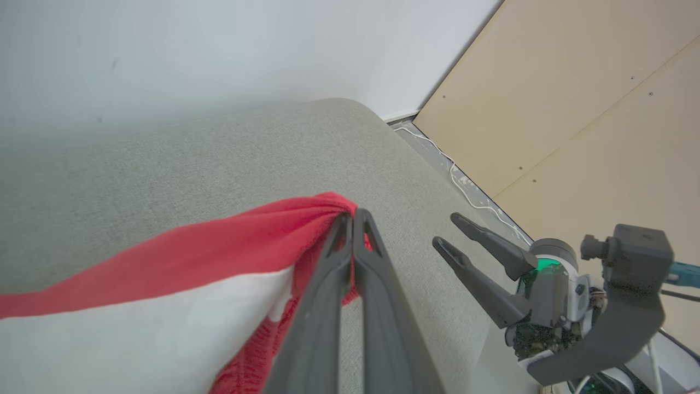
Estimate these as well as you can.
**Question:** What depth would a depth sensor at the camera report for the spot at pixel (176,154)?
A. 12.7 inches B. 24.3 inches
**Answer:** A

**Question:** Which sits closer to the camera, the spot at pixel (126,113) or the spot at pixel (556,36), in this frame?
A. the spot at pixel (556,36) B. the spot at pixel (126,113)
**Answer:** B

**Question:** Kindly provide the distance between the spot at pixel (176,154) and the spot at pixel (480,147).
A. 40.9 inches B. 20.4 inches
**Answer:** A

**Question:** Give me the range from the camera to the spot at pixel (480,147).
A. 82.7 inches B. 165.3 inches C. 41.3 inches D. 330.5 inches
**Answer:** C

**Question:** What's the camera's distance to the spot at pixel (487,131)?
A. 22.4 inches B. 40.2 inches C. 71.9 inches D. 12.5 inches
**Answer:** B

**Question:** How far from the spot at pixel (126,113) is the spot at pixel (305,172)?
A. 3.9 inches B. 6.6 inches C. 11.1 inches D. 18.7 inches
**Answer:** C

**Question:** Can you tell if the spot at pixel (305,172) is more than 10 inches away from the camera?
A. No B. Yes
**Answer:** B

